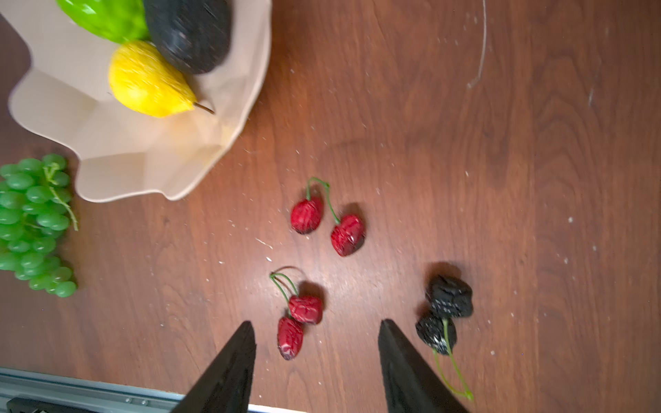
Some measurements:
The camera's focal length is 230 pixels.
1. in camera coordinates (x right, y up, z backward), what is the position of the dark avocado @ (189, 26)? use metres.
[-0.088, 0.113, -0.159]
